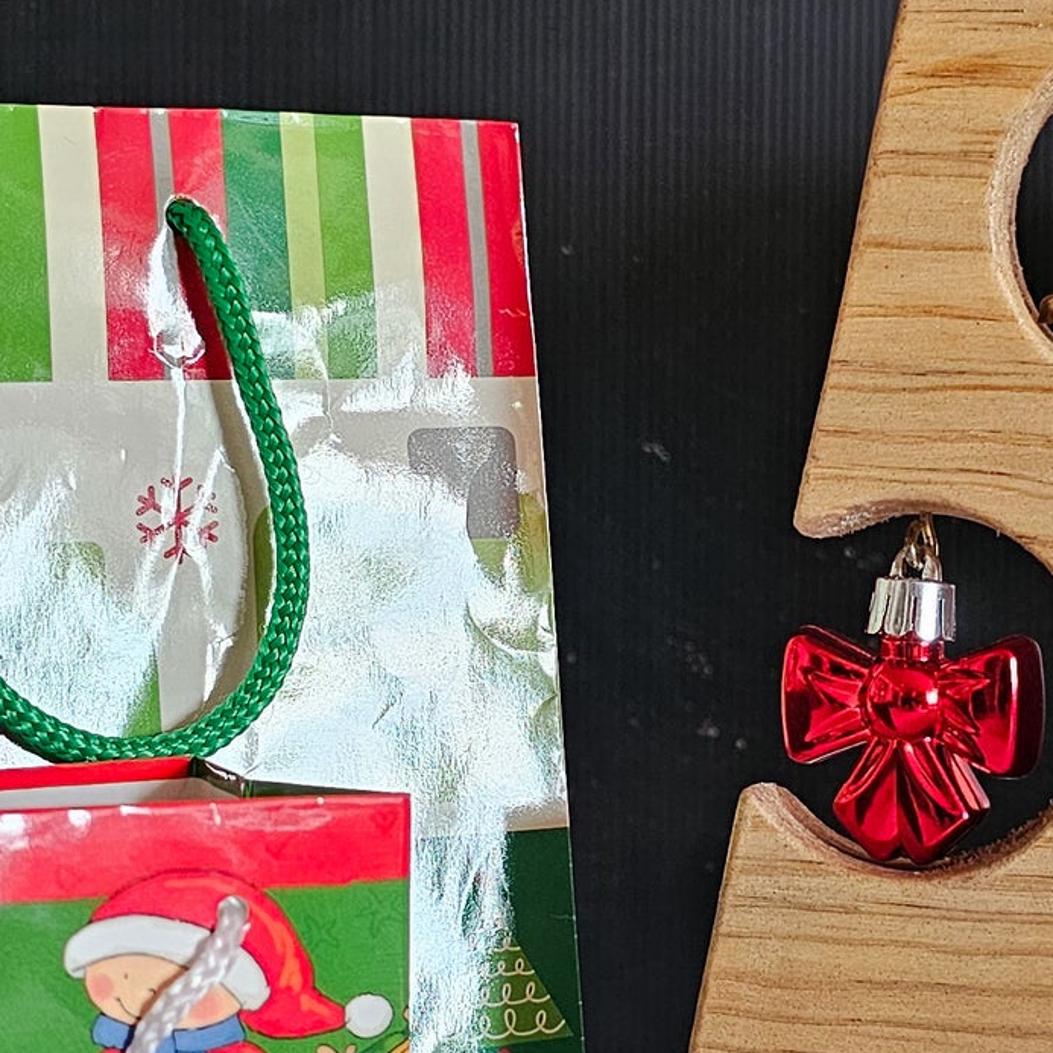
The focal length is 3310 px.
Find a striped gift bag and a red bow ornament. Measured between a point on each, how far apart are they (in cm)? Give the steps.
Striped gift bag: at (63, 538), depth ≈ 47.6 cm
Red bow ornament: at (912, 710), depth ≈ 46.9 cm
Difference in the image plane ≈ 12.4 cm
Depth difference = 47.6 - 46.9 = 0.7 cm
Straight-line distance = √(difference in the image plane² + depth difference²) = √(12.4² + 0.7²) = 12.4 cm
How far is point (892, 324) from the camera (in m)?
0.454
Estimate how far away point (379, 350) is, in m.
0.496
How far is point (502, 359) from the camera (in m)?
0.505
